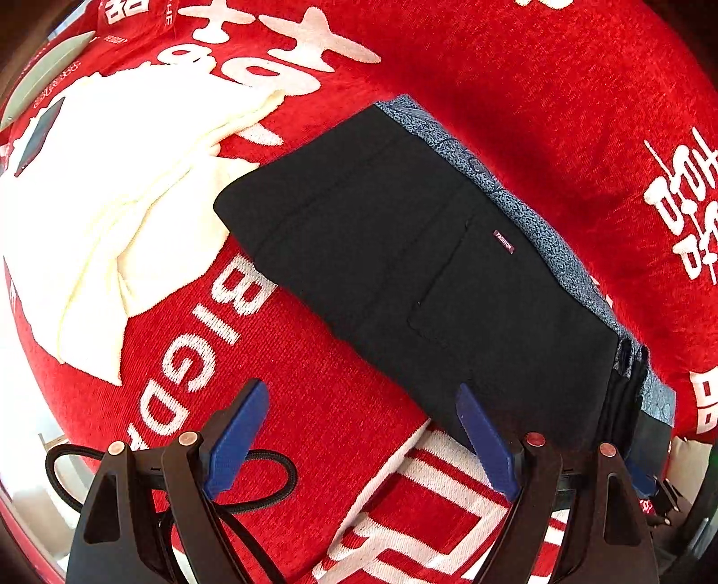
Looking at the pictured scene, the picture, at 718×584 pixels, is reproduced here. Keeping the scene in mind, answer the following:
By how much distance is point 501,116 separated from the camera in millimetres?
201

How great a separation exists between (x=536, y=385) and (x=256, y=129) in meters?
0.30

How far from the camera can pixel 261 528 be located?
0.14 meters

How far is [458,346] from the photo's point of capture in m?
0.17

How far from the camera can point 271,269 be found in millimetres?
144

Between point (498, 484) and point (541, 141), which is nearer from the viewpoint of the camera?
point (498, 484)

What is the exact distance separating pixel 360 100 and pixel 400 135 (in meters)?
0.10

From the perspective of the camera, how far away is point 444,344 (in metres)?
0.16

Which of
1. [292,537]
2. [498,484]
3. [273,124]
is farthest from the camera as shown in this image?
[273,124]

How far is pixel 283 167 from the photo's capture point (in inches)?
5.88

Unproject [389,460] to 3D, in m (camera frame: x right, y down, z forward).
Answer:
(0.019, 0.108, 0.170)

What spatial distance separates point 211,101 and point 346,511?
1.167ft

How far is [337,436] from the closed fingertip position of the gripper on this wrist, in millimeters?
58

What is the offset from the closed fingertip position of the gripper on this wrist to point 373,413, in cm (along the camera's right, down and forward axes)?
(0.8, 3.5, 3.9)

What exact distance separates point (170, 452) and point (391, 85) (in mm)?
350

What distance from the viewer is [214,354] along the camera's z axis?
14.7cm

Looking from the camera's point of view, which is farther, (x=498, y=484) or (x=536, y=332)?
(x=536, y=332)

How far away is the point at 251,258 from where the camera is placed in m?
0.14

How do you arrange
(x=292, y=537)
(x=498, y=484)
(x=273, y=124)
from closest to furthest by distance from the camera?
(x=498, y=484) < (x=292, y=537) < (x=273, y=124)

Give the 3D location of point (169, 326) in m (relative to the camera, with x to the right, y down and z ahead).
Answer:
(-0.120, 0.014, 0.143)

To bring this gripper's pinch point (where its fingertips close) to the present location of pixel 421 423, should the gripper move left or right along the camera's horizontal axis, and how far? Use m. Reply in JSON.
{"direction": "right", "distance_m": 0.042}

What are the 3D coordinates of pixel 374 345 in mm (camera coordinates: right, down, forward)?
(7, 22, 152)

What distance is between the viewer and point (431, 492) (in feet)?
0.55

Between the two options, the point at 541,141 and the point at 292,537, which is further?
the point at 541,141

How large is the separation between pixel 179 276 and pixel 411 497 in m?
0.22

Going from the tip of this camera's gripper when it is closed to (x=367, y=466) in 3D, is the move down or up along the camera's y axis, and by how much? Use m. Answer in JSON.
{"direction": "down", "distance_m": 0.074}

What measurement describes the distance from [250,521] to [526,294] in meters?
0.26
